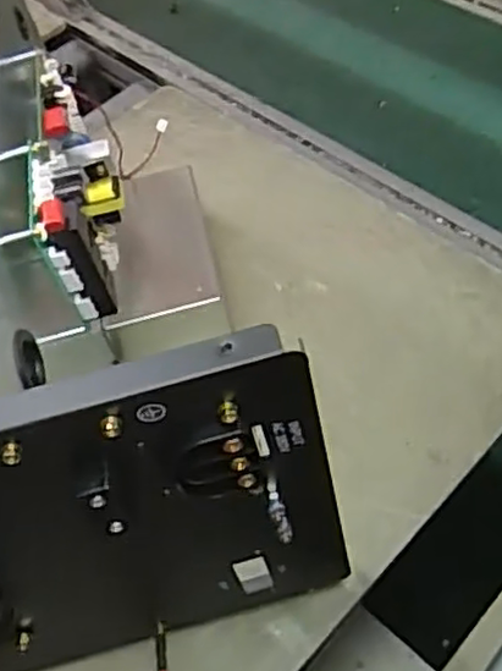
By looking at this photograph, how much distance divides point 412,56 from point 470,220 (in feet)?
1.02

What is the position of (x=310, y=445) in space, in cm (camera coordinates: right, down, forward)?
(3.3, 5.8, 42.1)

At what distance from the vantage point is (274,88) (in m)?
0.98

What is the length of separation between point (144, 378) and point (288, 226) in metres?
0.48

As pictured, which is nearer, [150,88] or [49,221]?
[49,221]

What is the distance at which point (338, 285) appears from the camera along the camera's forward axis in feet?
2.49

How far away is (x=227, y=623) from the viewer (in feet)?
1.91

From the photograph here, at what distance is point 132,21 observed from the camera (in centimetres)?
108.1

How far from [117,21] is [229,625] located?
82.4cm

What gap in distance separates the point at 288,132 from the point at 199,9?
1.027 ft

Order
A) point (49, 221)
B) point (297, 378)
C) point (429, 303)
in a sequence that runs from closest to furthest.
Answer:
point (297, 378) → point (49, 221) → point (429, 303)

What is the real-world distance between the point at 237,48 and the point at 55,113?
0.56 metres

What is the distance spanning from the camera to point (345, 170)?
2.839ft

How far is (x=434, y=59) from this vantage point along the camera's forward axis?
97.5 centimetres

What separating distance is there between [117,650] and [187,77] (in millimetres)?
677

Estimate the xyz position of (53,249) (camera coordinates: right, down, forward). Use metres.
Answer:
(-0.117, -0.052, 0.469)

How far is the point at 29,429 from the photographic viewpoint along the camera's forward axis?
1.176ft

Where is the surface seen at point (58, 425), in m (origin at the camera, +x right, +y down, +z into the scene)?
(-0.087, 0.040, 0.362)

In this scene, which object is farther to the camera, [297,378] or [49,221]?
[49,221]

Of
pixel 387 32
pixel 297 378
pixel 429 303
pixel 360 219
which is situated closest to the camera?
pixel 297 378

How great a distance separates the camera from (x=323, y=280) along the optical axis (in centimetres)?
76.2

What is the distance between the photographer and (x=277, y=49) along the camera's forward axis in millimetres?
1022

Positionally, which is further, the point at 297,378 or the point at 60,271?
the point at 60,271
